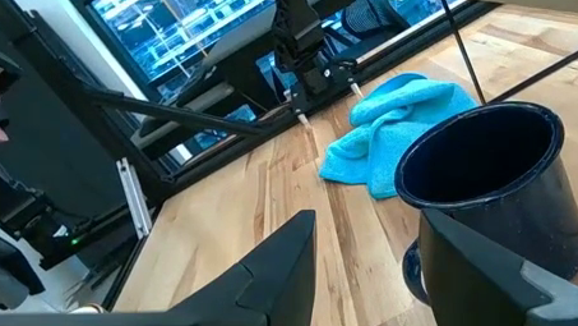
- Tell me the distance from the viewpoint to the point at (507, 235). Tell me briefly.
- About 21.7 centimeters.
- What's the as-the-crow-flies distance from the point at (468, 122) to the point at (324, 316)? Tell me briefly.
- Straight line: 18.8 centimeters.
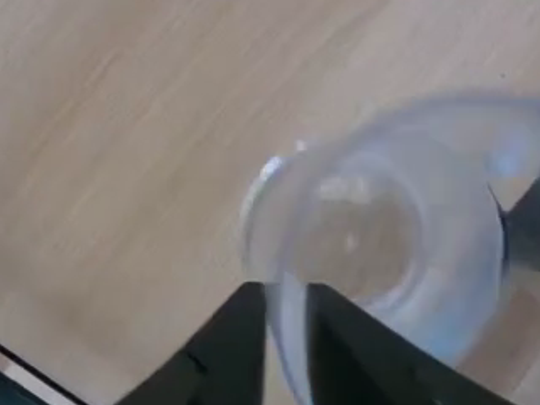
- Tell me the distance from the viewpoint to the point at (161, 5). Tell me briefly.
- About 16.2 centimeters.
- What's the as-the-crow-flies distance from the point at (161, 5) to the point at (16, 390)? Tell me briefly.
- Straight line: 11.4 centimeters.
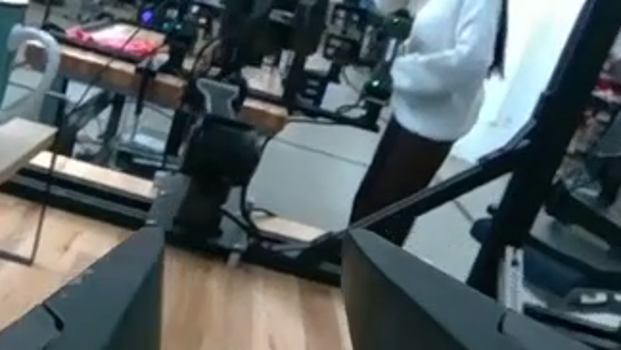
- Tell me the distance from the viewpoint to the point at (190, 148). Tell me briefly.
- About 74.0 centimeters.
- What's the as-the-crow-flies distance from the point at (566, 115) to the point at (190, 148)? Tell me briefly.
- Straight line: 42.7 centimeters.
